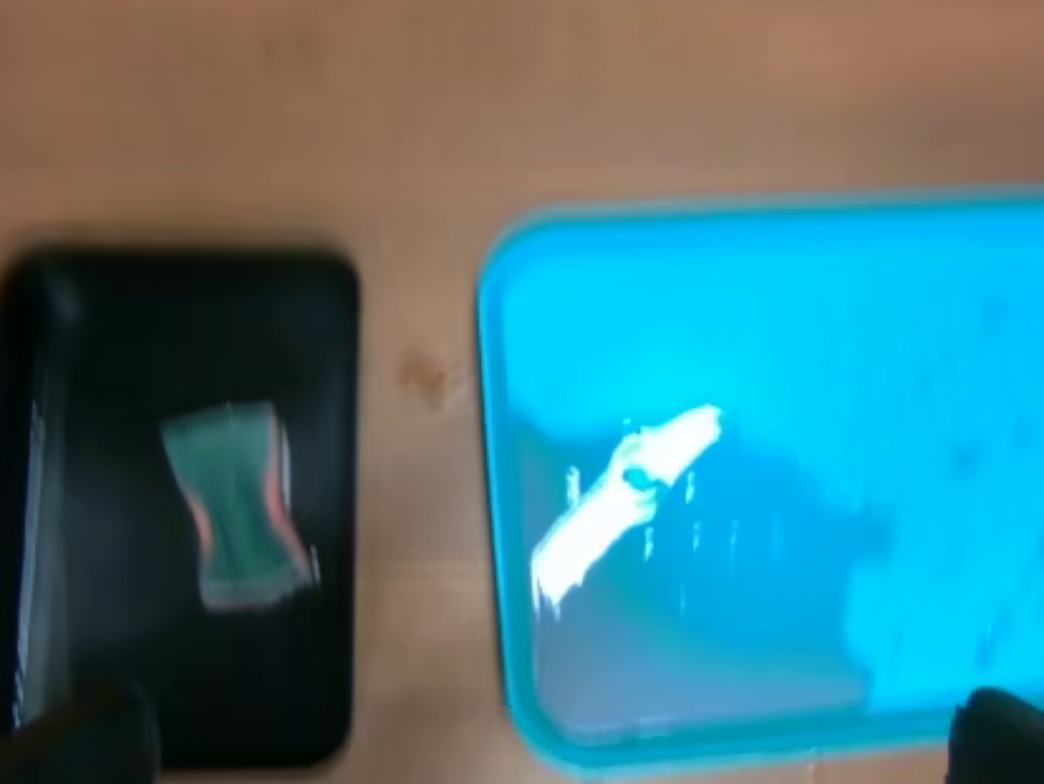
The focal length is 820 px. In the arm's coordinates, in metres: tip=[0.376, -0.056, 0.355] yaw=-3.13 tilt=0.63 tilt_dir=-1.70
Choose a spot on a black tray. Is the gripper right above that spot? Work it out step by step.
Black tray: pixel (145, 336)
Spot straight below the gripper: (486, 608)
Error right in the picture ≈ -0.191 m
Error up in the picture ≈ 0.146 m
Picture right, in the arm's axes = (cos(yaw), sin(yaw)) = (cos(-3.13), sin(-3.13)) = (-1.000, -0.012)
Picture up, in the arm's axes = (-sin(yaw), cos(yaw)) = (0.012, -1.000)
Move = error right × picture right + error up × picture up = -0.191 × (-1.000, -0.012) + 0.146 × (0.012, -1.000) = (0.193, -0.144) m
Target = tip + move = (0.376, -0.056) + (0.193, -0.144) = (0.569, -0.200) m
Length of the move = √(0.193² + (-0.144)²) = 0.241 m
Lined up (within 0.02 m)? 0.241 ≥ 0.02, so no
